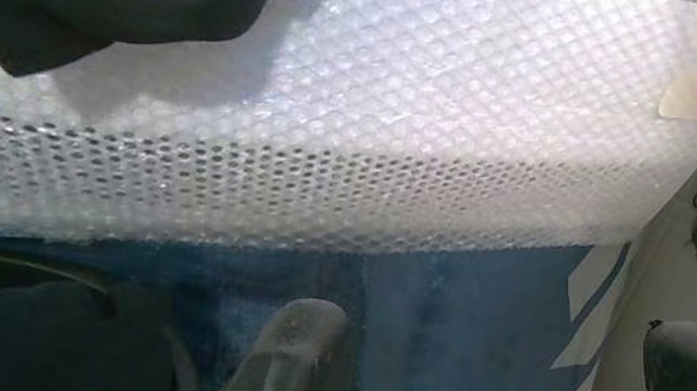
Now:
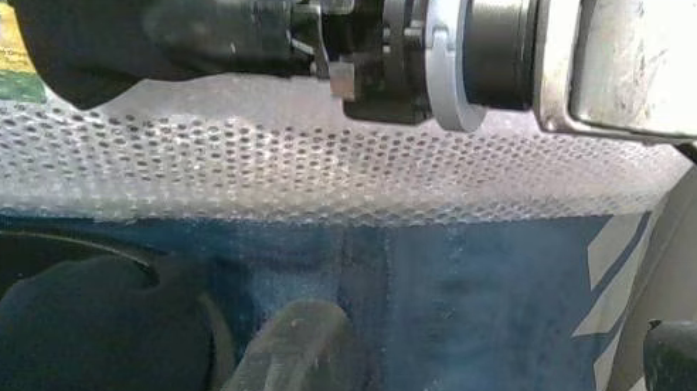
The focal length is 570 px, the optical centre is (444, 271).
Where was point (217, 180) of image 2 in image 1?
[185, 200]
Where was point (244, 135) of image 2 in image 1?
[217, 153]
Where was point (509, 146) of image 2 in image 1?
[494, 173]
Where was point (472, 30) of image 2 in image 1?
moved
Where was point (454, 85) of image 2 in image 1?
moved
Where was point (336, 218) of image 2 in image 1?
[312, 244]
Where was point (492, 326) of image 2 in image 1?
[470, 358]
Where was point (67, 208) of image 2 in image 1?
[12, 227]
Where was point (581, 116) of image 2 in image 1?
moved
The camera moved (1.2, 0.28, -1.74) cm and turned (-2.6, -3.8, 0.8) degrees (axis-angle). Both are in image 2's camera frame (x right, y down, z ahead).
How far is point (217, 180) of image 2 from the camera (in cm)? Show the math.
In image 1: (185, 200)
Lens distortion: small
Without the rotation = (185, 200) rotated by (2.6, 3.8, -0.8) degrees = (227, 179)
Disparity in x = 227 - 217 = 10 px
Pixels from centre = 227 - 444 = -217 px
Depth = (focal length × move right - pixels from centre × move ahead) / disparity = (570 × 1.2 - (-217) × (-1.74)) / 10 = (684 - 377.58) / 10 = 306.42 / 10 = 30.6 cm
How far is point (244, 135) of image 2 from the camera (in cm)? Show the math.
In image 1: (217, 153)
Lens distortion: small
Without the rotation = (217, 153) rotated by (2.6, 3.8, -0.8) degrees = (256, 132)
Disparity in x = 256 - 244 = 12 px
Pixels from centre = 256 - 444 = -188 px
Depth = (focal length × move right - pixels from centre × move ahead) / disparity = (570 × 1.2 - (-188) × (-1.74)) / 12 = (684 - 327.12) / 12 = 356.88 / 12 = 29.7 cm
